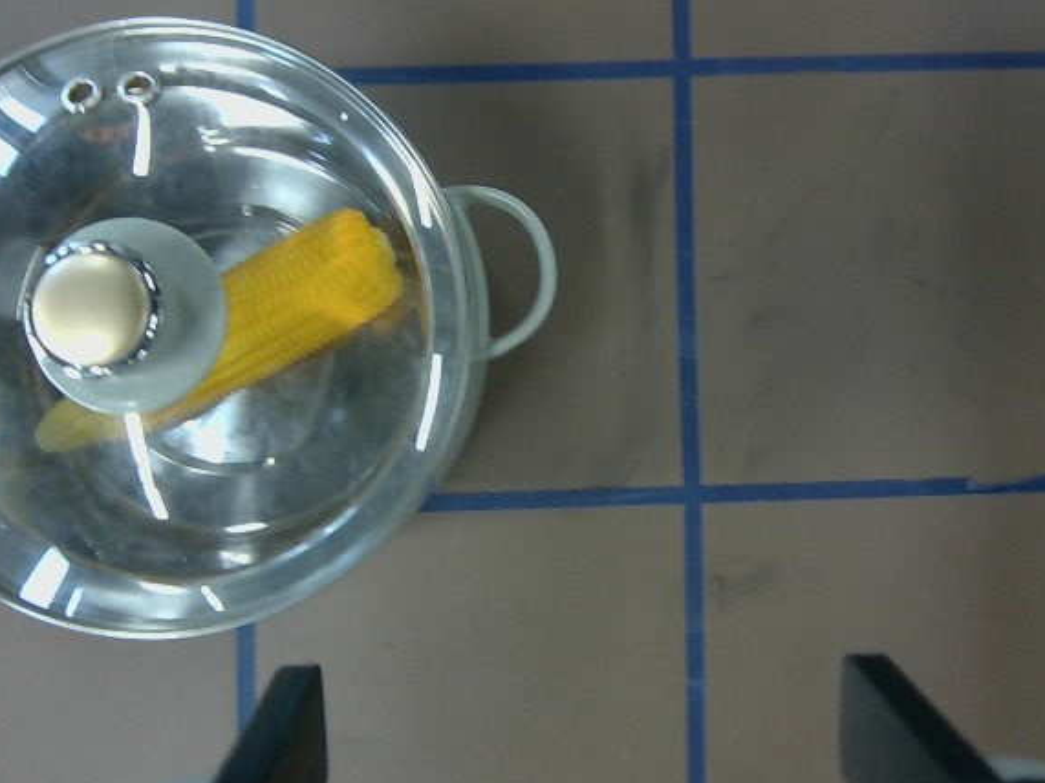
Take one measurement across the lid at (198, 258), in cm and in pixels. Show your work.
True size: about 23.3 cm
Endpoints: (198, 22), (198, 632)
Apparent size = 632 - 22 = 610 px
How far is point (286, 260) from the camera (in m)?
0.37
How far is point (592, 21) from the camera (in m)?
0.46
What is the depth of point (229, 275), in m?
0.37
